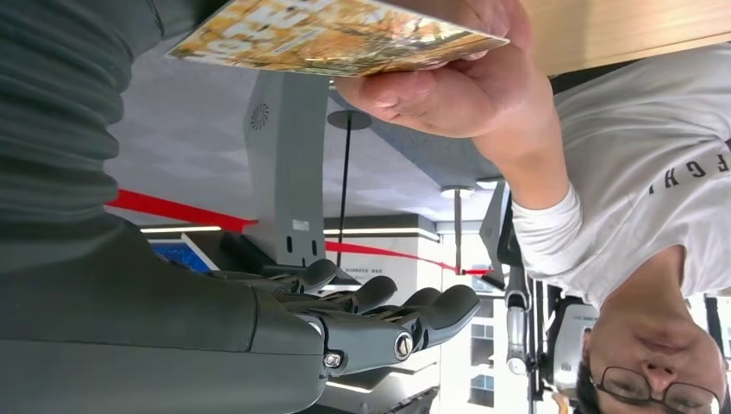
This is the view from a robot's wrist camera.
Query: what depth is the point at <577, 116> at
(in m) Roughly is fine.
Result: Roughly 0.67m
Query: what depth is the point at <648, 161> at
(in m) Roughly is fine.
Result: Roughly 0.61m
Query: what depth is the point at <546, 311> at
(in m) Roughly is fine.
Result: Roughly 1.50m
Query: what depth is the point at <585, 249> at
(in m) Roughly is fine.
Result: Roughly 0.62m
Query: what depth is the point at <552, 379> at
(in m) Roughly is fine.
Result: Roughly 1.37m
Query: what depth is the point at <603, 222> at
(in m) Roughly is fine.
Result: Roughly 0.61m
